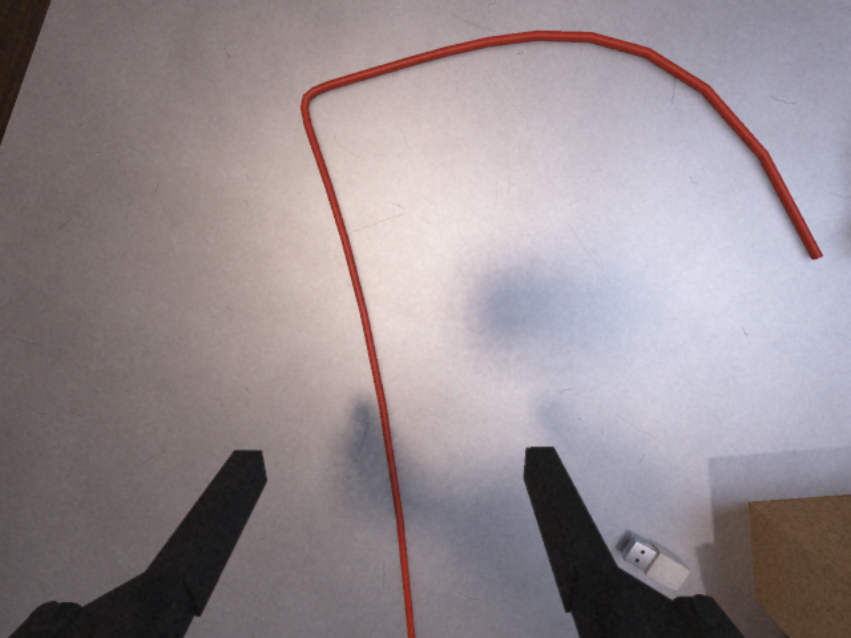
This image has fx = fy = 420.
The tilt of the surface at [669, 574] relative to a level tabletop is 1 deg.
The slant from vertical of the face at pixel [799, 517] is 0 deg.
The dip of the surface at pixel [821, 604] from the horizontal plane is 90 deg.
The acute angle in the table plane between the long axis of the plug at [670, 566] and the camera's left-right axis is 28 deg.
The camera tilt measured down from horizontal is 81 deg.
